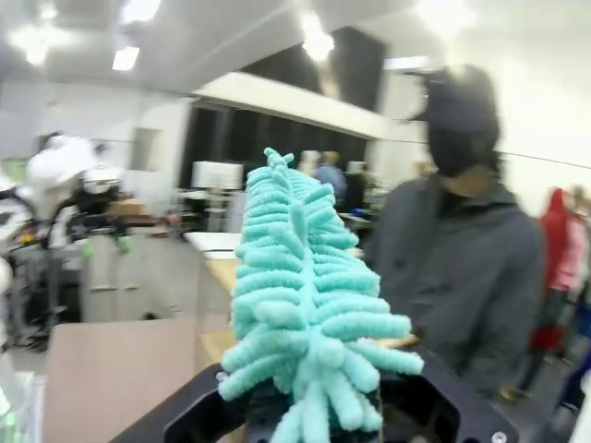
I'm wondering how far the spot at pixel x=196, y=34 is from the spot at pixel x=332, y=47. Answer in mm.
4842 millimetres
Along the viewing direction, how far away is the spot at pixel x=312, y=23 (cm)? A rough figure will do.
177 centimetres
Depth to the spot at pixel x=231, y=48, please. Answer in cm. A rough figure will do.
230 centimetres
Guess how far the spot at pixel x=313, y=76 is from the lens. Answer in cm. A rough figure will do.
619 centimetres
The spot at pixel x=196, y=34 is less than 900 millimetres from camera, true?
No
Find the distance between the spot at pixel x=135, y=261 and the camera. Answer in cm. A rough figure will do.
391 centimetres
